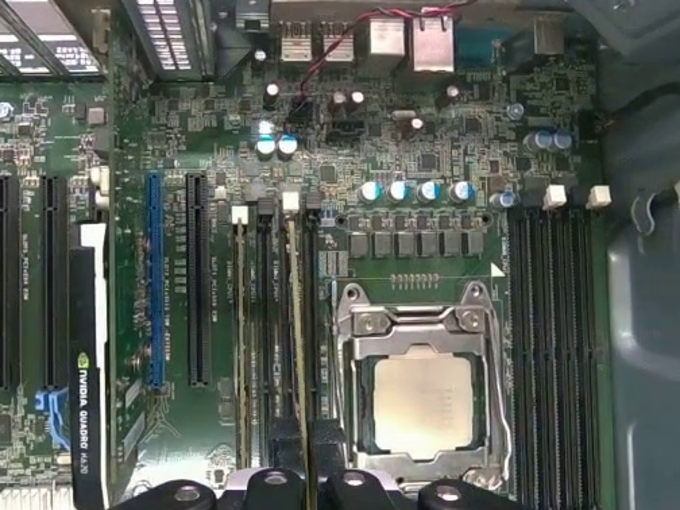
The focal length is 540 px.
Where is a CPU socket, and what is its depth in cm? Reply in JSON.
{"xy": [421, 366], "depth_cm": 22.9}
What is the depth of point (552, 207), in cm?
22.8
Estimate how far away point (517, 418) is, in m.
0.235
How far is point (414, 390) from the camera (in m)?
0.229
